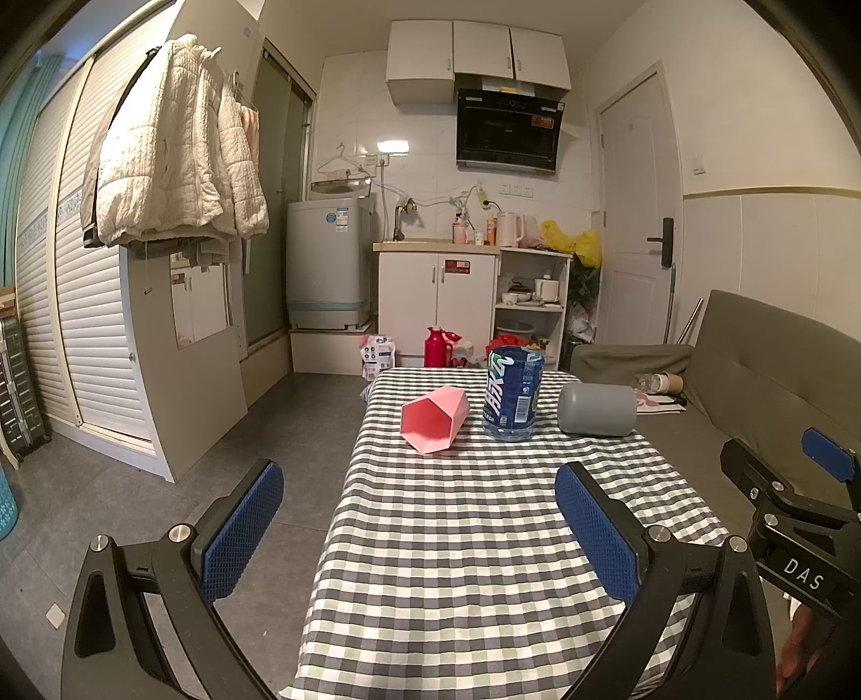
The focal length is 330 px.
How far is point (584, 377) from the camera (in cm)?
110.7
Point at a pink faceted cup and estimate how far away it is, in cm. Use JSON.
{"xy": [432, 420], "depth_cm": 39.5}
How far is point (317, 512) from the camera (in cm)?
92.6
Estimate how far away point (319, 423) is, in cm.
146.2
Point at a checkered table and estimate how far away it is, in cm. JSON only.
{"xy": [457, 538], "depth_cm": 25.6}
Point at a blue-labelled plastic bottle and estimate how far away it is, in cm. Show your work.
Position in the image: (510, 395)
Opposite edges: (485, 390), (538, 395)
Size in pixels = sqrt((538 - 485)^2 + (395 - 390)^2) = 53 px
Real size: about 6.7 cm
Distance from the camera = focal length * real size / size in pixels = 330 * 6.7 / 53 = 41.7 cm
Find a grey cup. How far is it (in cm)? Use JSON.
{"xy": [597, 409], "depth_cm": 38.7}
